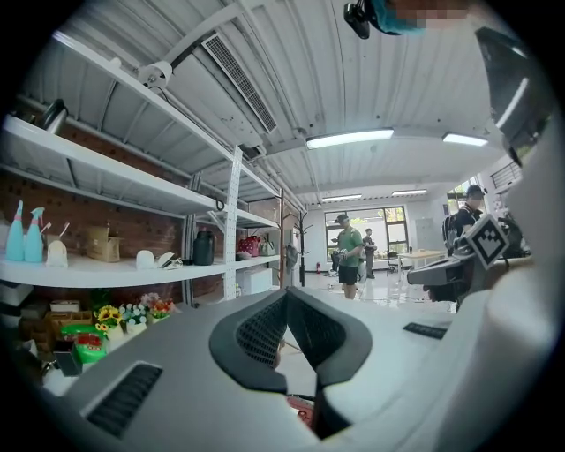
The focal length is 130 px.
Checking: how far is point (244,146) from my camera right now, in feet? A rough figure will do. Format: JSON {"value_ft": 6}
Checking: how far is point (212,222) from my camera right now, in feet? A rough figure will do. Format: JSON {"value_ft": 5}
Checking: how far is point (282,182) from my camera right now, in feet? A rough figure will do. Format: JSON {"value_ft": 9}
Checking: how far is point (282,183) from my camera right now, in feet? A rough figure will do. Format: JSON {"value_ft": 9}
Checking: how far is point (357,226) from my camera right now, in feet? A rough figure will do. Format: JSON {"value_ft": 16}
